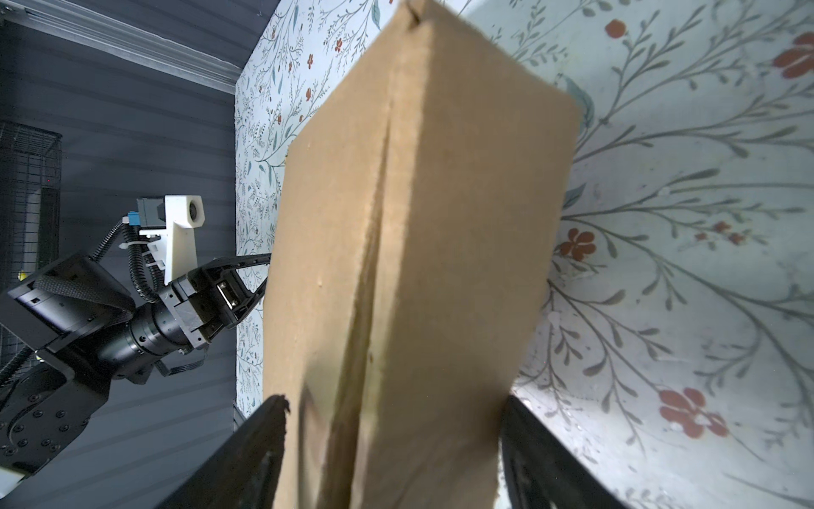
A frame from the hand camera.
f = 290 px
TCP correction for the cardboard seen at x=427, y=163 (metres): right by 0.009 / up by 0.075
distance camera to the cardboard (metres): 0.063
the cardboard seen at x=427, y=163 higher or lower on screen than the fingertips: higher
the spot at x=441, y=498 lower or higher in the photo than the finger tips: lower
